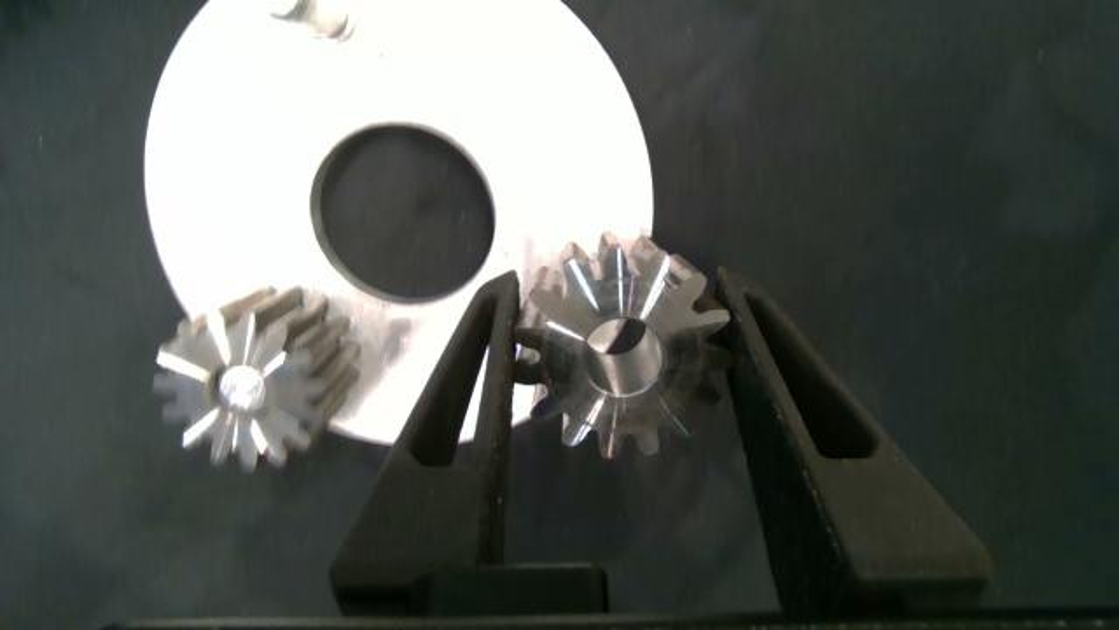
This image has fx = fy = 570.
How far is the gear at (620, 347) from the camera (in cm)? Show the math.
Real size ≈ 3.7 cm
Endpoints: (596, 430), (652, 244)
Apparent size = √((652 - 596)² + (430 - 244)²) = 194 px
Depth = focal length · real size / apparent size = 570 · 3.7 / 194 = 10.9 cm
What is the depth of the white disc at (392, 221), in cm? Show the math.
Real size ≈ 14.1 cm
Endpoints: (151, 221), (651, 221)
Apparent size = 651 - 151 = 500 px
Depth = focal length · real size / apparent size = 570 · 14.1 / 500 = 16.1 cm
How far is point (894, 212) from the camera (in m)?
0.164
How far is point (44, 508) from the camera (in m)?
0.189
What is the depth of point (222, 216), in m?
0.159
